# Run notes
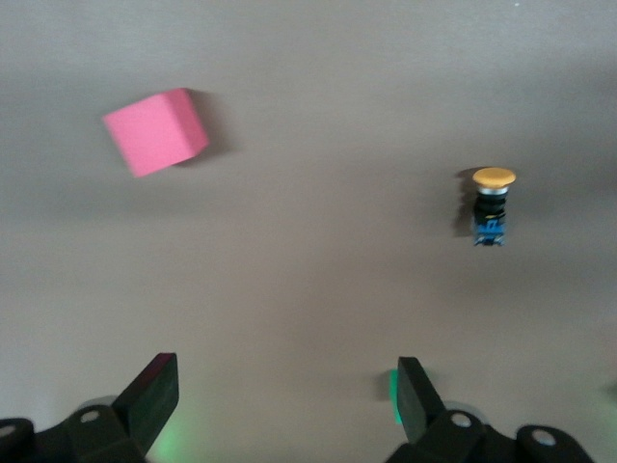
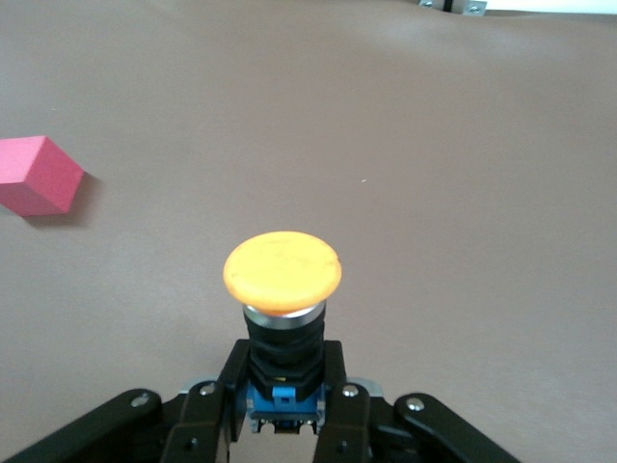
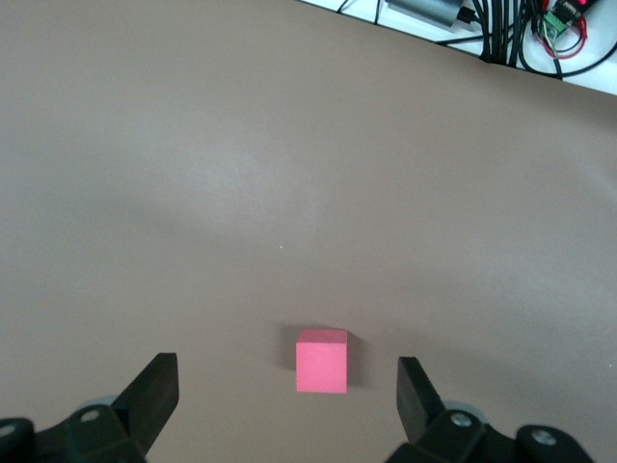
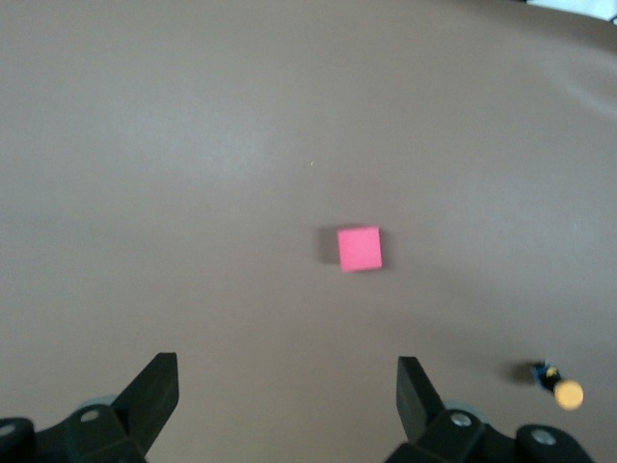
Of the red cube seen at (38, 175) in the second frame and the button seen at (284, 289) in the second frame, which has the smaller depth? button
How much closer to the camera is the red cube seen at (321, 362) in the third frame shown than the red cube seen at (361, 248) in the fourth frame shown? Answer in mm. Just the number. 113
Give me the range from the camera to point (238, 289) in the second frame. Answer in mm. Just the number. 115
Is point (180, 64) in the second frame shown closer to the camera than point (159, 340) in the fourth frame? Yes
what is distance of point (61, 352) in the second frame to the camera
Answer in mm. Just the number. 327
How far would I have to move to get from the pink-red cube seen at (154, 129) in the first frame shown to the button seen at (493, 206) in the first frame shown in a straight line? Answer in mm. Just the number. 339
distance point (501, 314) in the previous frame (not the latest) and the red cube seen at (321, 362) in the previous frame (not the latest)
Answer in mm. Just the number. 236
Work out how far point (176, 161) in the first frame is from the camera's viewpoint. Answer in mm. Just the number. 341
